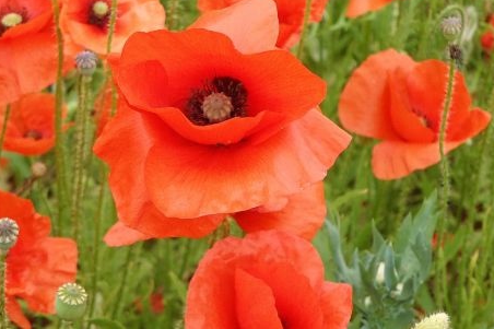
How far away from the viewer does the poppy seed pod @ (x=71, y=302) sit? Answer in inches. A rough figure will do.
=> 21 in
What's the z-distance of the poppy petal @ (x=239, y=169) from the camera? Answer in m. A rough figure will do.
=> 0.52 m
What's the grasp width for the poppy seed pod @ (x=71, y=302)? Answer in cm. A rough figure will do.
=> 1 cm
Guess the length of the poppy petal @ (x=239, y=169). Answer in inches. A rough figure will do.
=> 3 in
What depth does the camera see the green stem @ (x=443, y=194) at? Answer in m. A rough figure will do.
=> 0.67 m
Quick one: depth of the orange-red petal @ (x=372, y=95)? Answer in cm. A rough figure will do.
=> 75 cm
